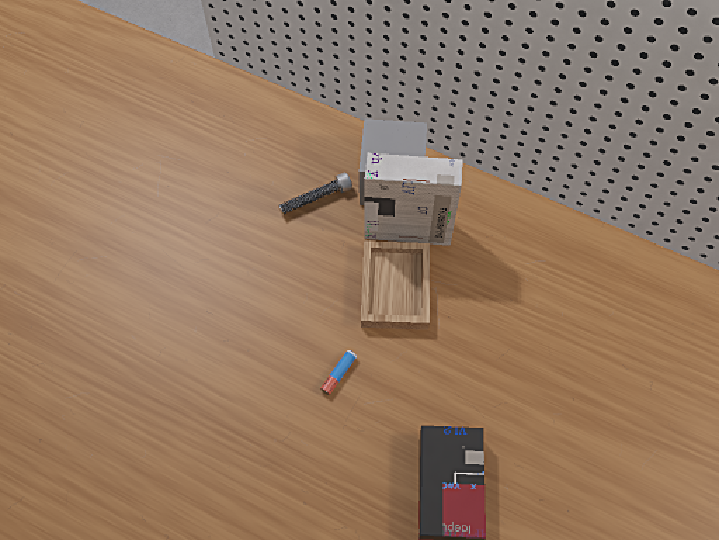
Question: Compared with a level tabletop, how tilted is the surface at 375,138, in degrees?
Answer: 0

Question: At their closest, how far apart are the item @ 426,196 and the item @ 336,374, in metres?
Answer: 0.119

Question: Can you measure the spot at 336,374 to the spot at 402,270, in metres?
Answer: 0.122

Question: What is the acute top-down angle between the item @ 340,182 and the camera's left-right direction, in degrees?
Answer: 27

